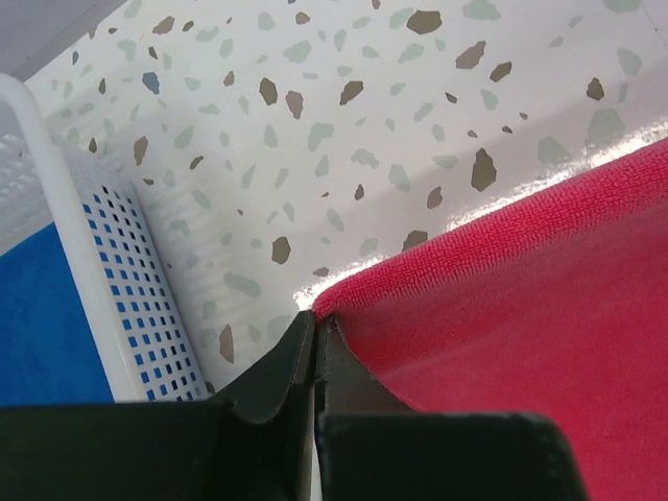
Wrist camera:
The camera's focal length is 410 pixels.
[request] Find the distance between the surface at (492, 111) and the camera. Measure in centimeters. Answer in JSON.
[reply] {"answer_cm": 24}
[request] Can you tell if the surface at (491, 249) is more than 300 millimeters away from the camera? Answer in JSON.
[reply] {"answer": false}
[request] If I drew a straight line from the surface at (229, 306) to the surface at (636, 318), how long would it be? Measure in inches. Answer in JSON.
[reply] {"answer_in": 10}
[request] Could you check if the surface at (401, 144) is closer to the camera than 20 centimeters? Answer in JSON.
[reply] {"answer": false}
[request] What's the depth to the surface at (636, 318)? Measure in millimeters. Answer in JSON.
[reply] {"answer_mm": 199}
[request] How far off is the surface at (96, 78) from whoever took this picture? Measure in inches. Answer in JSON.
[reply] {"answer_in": 13}
